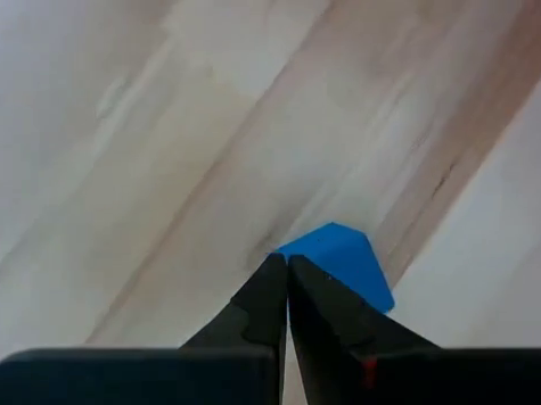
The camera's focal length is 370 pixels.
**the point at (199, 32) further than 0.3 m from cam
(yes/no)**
No.

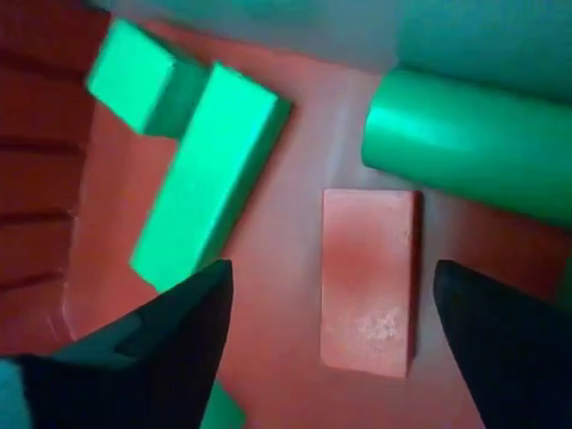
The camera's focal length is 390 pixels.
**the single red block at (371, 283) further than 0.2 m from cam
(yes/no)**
No.

